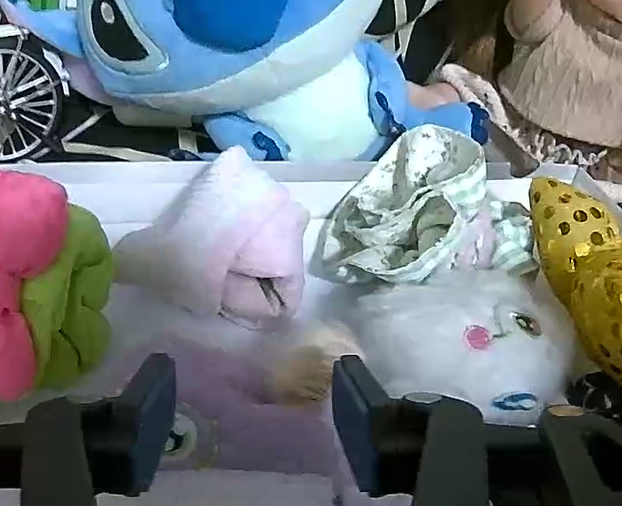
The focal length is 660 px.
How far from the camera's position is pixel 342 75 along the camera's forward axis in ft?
0.976

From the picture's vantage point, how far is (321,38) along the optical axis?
26.9 cm

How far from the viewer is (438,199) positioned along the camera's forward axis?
9.81 inches

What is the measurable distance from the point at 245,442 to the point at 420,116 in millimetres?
205

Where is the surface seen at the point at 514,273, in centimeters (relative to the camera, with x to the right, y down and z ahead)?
(8.0, 0.8, 24.8)

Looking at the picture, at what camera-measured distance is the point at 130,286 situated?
240 mm

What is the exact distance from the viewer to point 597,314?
0.689ft

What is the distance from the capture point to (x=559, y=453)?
0.081m

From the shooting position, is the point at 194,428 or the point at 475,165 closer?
the point at 194,428

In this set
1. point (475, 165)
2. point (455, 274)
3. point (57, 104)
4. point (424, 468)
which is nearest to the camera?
point (424, 468)

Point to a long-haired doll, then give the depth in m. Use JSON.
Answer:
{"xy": [612, 38], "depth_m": 0.330}

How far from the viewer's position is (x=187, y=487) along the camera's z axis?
141mm

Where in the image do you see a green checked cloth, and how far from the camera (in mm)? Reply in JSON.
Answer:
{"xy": [403, 212], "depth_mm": 257}

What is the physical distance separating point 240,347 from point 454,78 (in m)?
0.234

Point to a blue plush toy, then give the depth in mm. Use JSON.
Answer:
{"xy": [237, 3], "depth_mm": 241}

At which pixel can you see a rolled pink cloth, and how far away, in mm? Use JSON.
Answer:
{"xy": [237, 239], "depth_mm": 234}

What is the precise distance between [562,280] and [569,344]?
2.9 cm

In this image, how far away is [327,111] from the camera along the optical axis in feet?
0.986

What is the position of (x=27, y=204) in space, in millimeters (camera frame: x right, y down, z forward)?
(-78, -13, 168)

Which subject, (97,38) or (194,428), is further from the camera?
(97,38)

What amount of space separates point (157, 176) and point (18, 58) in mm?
111
